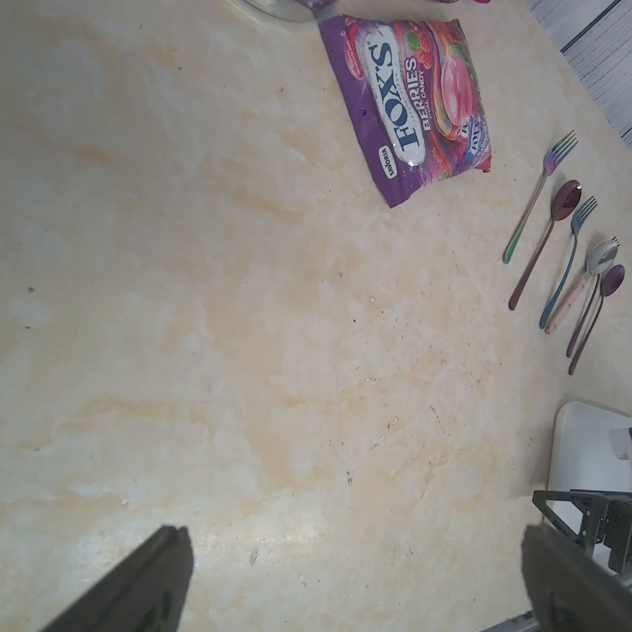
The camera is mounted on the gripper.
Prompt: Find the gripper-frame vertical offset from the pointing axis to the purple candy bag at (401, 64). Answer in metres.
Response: up 0.13 metres

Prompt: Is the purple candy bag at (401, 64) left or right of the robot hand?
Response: right

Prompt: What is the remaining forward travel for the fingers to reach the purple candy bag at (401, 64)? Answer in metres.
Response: roughly 0.27 metres

